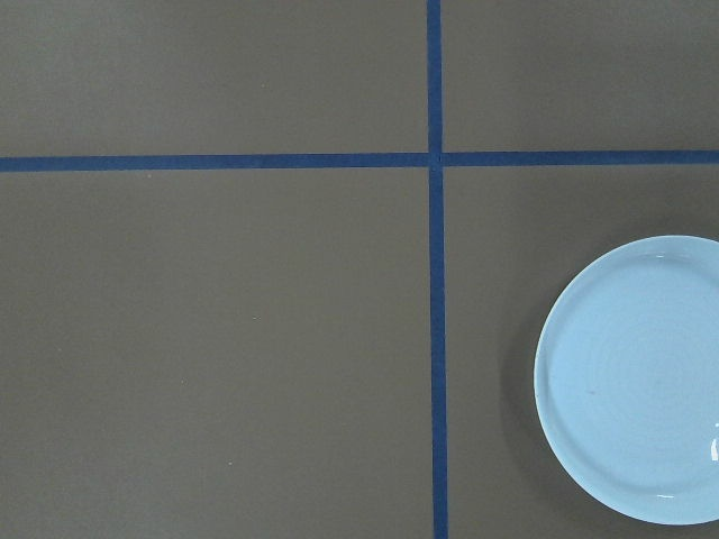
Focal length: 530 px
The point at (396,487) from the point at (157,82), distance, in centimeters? Just about 33.3 cm.
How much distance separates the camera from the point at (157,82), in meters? 0.381 m, roughly.
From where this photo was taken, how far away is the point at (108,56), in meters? It's about 0.382 m away.
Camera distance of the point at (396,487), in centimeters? 36.5 cm or so.
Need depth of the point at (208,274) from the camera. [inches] I'd say 14.7 in.
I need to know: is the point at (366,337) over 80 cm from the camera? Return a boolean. False
